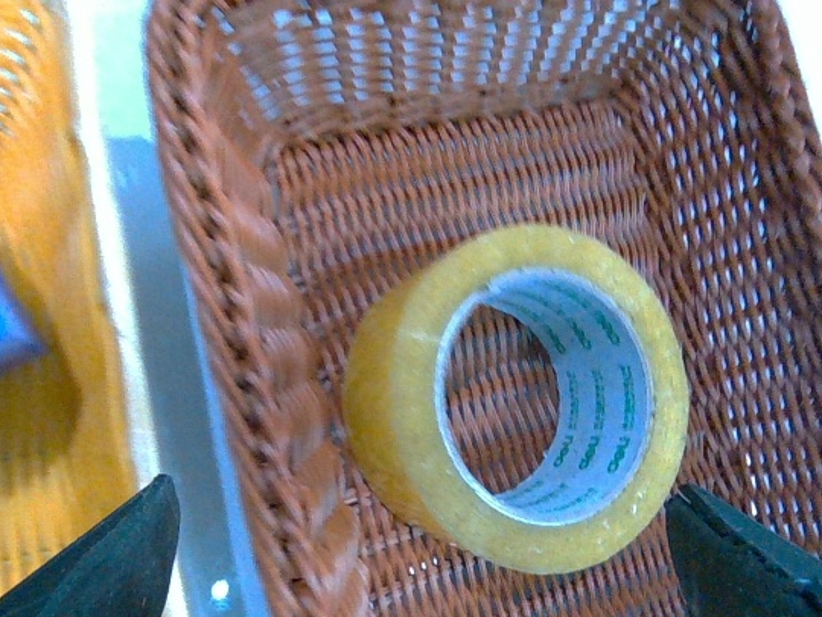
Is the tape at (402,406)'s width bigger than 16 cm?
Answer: Nope.
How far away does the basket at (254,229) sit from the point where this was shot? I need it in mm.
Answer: Approx. 195 mm.
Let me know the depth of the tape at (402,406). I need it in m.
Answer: Approx. 0.178 m.
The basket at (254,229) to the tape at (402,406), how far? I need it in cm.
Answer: Approx. 7.5 cm.
